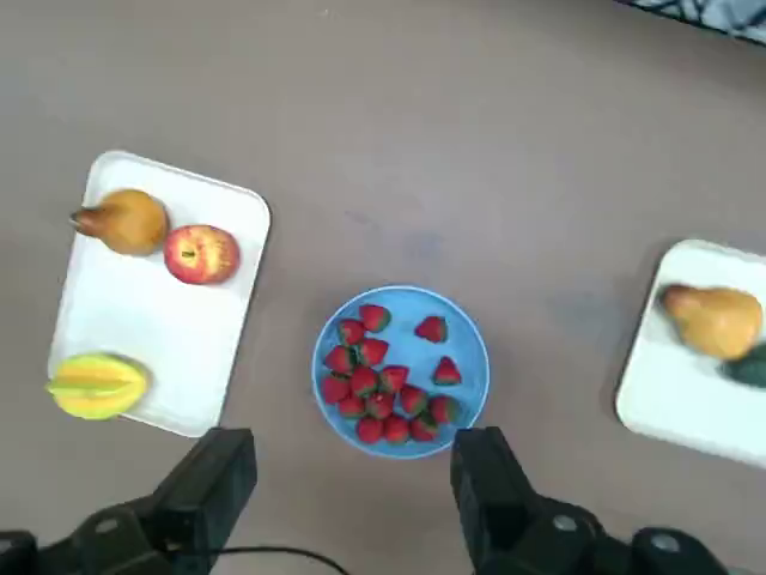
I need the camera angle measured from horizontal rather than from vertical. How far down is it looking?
around 83 deg
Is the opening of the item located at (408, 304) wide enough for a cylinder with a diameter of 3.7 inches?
yes
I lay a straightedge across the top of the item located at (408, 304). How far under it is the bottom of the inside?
around 0.8 inches
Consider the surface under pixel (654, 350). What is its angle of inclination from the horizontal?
around 0 deg
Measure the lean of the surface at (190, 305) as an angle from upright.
around 90 deg
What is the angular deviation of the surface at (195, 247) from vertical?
around 86 deg
